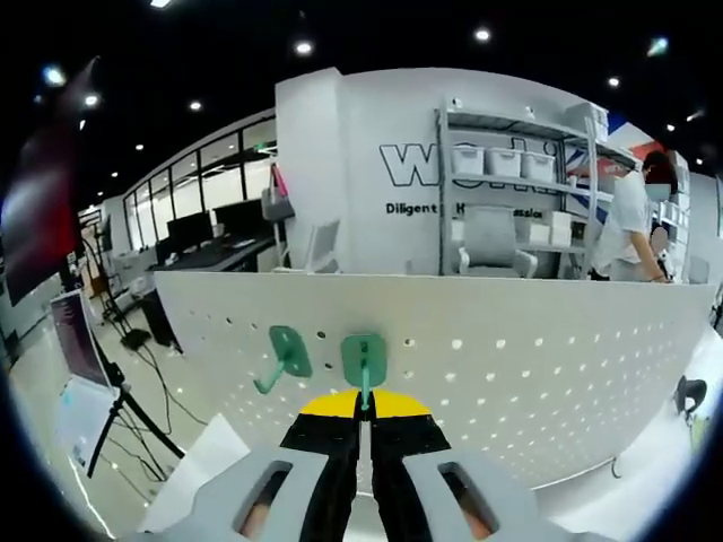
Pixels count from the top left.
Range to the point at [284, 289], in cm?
13.1 centimetres

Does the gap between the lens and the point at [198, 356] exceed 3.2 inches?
yes

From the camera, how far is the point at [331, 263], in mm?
2038 millimetres

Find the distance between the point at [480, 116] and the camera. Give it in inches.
58.6 inches

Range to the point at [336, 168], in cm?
213.3 centimetres

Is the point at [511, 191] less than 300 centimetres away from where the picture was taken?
yes

